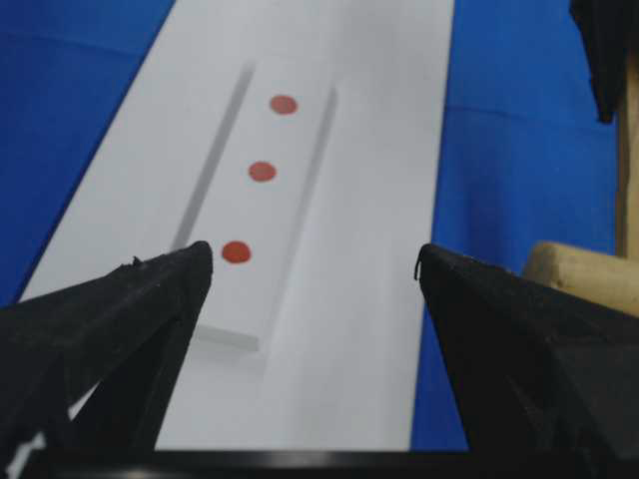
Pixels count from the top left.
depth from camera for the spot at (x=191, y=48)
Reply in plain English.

The spot at (x=191, y=48) sits 18.9 inches from the camera.

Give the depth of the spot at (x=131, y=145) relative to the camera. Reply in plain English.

The camera sees the spot at (x=131, y=145) at a depth of 16.6 inches.

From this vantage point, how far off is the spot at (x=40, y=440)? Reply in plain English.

The distance from the camera to the spot at (x=40, y=440) comes out to 3.5 inches.

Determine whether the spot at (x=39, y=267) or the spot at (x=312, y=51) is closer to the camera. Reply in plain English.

In this photo, of the spot at (x=39, y=267) and the spot at (x=312, y=51), the one closer to the camera is the spot at (x=39, y=267).

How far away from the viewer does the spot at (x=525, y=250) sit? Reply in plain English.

The scene depth at the spot at (x=525, y=250) is 15.6 inches.

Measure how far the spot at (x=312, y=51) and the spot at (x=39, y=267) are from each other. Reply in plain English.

The distance of the spot at (x=312, y=51) from the spot at (x=39, y=267) is about 10.0 inches.

